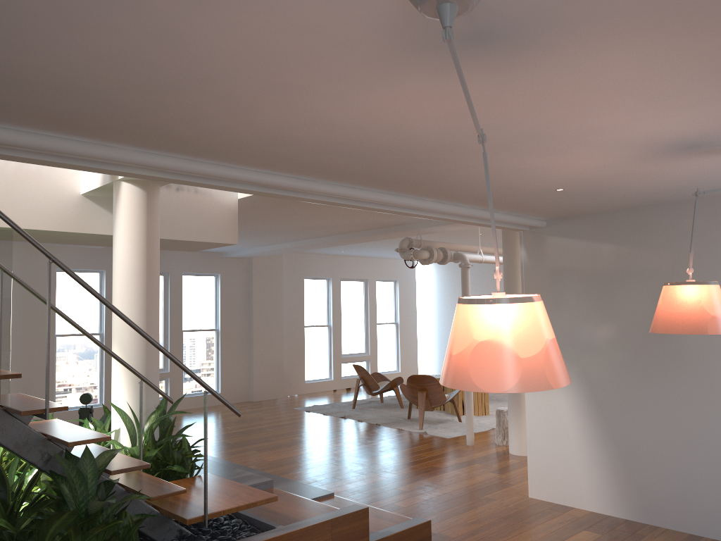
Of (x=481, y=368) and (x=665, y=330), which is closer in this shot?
(x=481, y=368)

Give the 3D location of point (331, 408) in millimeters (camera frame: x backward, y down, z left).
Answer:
(-10358, 2283, 473)

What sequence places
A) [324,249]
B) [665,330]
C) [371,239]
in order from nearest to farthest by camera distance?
[665,330] < [371,239] < [324,249]

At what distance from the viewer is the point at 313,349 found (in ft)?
41.8

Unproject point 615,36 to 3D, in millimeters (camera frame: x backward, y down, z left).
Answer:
(-1744, -654, -713)

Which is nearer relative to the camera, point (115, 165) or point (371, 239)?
point (115, 165)

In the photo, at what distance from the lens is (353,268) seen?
13.5 metres

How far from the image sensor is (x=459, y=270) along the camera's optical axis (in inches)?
574

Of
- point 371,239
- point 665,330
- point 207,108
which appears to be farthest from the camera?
point 371,239

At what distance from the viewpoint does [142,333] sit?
3119 millimetres

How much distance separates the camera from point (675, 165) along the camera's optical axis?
334 centimetres

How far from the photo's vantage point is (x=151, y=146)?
278cm

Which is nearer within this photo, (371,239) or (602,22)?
(602,22)

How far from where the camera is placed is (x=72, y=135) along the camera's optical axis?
260 centimetres

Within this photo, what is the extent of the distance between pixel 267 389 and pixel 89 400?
20.7 ft

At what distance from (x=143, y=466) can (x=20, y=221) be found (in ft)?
8.35

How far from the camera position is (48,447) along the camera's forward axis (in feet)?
9.98

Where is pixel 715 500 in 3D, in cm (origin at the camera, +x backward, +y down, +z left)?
(-427, 157, -243)

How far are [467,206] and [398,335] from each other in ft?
33.2

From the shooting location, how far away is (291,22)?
163cm

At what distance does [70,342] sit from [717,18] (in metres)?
9.65

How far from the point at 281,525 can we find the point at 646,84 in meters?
3.11

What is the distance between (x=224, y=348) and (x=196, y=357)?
53 centimetres
